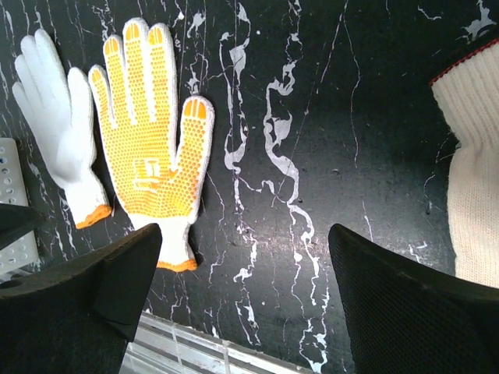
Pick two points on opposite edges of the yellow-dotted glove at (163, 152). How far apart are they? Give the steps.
True size ~ 22.8 cm
Edge pixels: (134, 18), (189, 269)
Size in pixels = sqrt((189 - 134)**2 + (269 - 18)**2) = 257 px
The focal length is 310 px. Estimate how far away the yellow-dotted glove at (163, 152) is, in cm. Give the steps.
Distance from the camera = focal length * true size / size in pixels = 310 * 22.8 / 257 = 27.5 cm
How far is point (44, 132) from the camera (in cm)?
37.6
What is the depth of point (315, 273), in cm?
23.1
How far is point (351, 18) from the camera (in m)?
0.180
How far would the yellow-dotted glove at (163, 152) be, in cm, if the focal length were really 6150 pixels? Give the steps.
Distance from the camera = focal length * true size / size in pixels = 6150 * 22.8 / 257 = 545.6 cm
